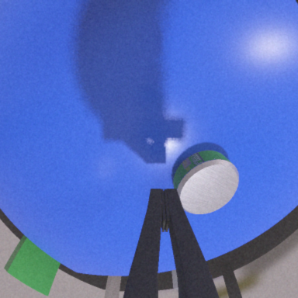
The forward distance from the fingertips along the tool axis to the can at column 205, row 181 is 19mm.
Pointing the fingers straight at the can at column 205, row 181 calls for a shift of 49mm to the right and 1mm up.
